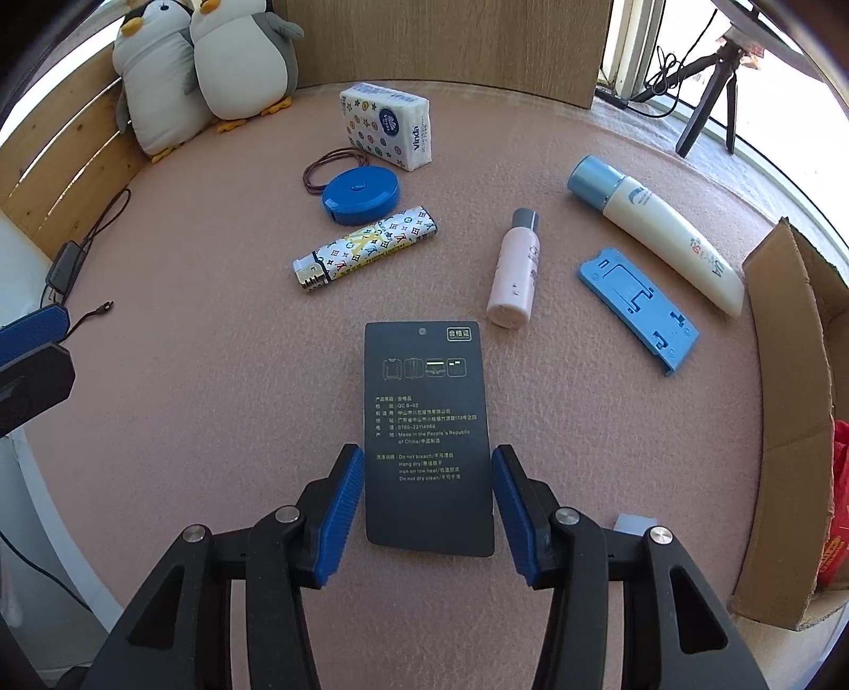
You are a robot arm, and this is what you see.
* **the black tag seen at column 429, row 480 distance to camera:** 11.3 centimetres
* **the black tag seen at column 429, row 480 est. width:** 4.5 centimetres
* **true distance the small white bottle seen at column 511, row 298 to the patterned lighter seen at column 399, row 231:** 7.4 centimetres
* **lens-to-small white bottle seen at column 511, row 298 distance:** 13.6 centimetres
